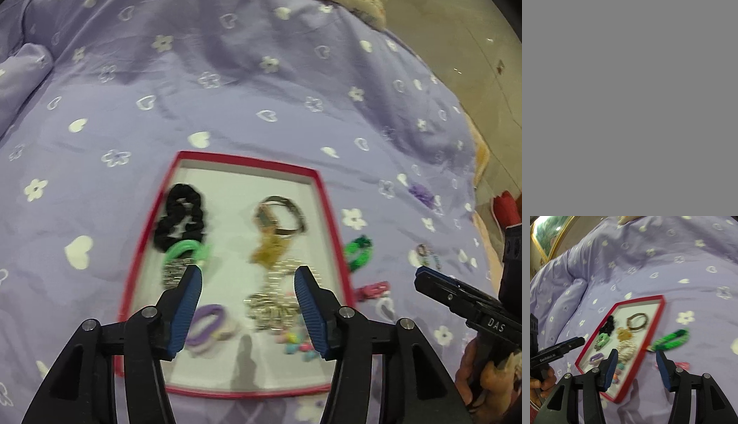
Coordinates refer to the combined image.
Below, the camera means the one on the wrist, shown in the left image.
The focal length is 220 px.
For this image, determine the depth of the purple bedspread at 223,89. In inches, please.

15.8 inches

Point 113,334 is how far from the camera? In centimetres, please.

5.9 centimetres

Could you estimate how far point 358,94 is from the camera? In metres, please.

0.478 metres

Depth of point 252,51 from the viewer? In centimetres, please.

38.2 centimetres

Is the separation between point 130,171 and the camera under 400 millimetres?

Yes

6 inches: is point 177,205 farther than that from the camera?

Yes

